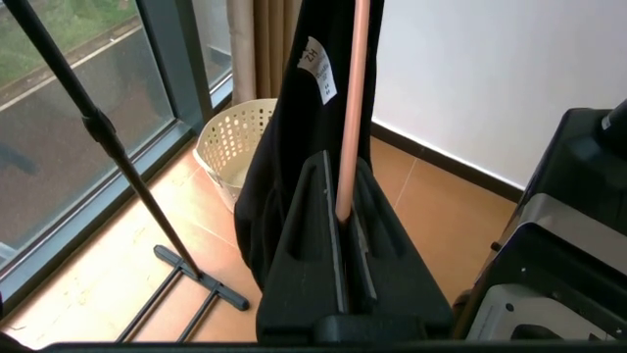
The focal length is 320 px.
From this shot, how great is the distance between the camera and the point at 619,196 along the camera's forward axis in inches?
15.22

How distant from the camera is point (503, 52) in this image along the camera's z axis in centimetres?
107.3

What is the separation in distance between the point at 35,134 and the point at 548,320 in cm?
123.6

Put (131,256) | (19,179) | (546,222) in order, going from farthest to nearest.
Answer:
(131,256) → (19,179) → (546,222)

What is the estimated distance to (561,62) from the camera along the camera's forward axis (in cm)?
100.6

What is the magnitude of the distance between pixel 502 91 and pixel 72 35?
1.409 meters

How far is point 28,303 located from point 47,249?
183 millimetres

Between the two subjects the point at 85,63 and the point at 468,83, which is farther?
the point at 468,83

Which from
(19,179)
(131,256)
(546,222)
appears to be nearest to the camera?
(546,222)

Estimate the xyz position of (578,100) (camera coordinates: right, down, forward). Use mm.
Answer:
(902, -259, 1055)

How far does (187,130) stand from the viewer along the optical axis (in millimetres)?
1477

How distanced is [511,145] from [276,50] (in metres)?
1.049

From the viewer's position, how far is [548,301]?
32.3 cm

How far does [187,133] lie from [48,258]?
2.323 ft

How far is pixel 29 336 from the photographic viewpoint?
3.363 ft

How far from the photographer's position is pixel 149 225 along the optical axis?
1.275m

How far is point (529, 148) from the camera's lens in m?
1.264

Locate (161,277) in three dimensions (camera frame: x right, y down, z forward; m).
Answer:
(-0.553, 0.372, 1.167)

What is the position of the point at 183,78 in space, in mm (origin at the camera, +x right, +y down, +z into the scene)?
(-509, -395, 1266)

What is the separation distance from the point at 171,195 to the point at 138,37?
624 mm

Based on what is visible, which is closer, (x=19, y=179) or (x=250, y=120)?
(x=19, y=179)

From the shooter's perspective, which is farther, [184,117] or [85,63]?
[184,117]

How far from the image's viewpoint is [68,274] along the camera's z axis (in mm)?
1141
